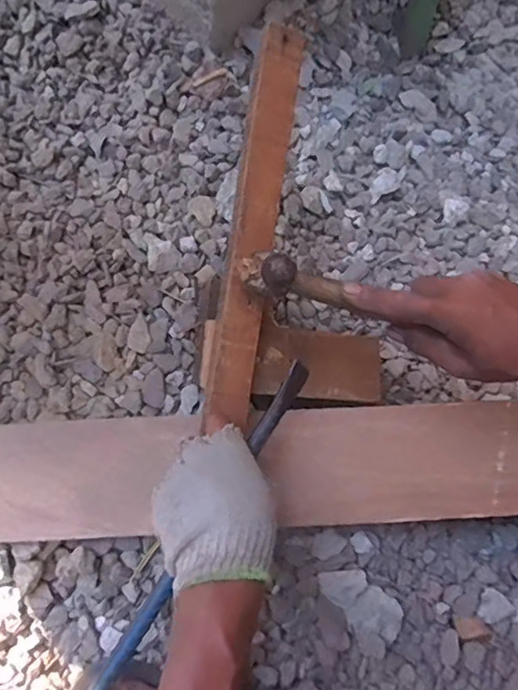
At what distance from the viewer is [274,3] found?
0.79 m

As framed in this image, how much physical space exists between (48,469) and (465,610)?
18.40 inches

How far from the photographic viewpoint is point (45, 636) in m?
0.55

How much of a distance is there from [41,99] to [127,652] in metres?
0.61

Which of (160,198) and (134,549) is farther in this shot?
(160,198)

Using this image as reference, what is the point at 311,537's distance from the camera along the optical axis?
0.58m

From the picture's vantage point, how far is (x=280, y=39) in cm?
49.7

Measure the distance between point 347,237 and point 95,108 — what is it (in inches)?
13.61

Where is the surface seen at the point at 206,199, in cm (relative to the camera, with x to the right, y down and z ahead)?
(-6.2, -17.4, 66.1)

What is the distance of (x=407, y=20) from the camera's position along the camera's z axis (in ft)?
2.87

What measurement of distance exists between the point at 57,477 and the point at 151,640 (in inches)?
7.13

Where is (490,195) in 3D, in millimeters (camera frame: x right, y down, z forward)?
(321, -208, 768)

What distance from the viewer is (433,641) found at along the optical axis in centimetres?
58.7

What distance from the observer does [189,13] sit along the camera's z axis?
26.46 inches

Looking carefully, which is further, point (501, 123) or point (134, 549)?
point (501, 123)

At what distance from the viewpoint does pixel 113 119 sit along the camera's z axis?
0.67 m

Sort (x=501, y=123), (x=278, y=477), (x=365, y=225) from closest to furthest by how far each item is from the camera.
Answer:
(x=278, y=477) → (x=365, y=225) → (x=501, y=123)

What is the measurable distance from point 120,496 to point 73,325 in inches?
7.91

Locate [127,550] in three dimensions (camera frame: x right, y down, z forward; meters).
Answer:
(-0.134, 0.209, 0.562)

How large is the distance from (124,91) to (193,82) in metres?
0.09

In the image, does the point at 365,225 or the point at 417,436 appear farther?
the point at 365,225

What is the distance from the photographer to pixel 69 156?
660 mm

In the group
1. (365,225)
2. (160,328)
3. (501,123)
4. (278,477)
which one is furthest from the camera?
(501,123)
